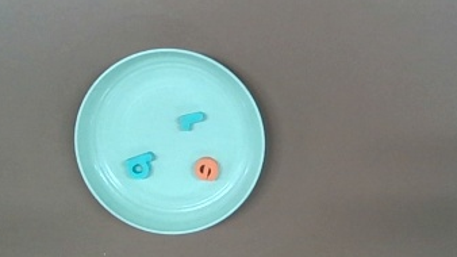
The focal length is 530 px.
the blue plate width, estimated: 20 centimetres
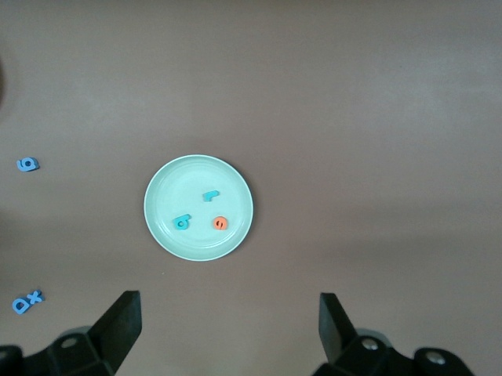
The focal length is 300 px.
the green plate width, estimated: 20 centimetres
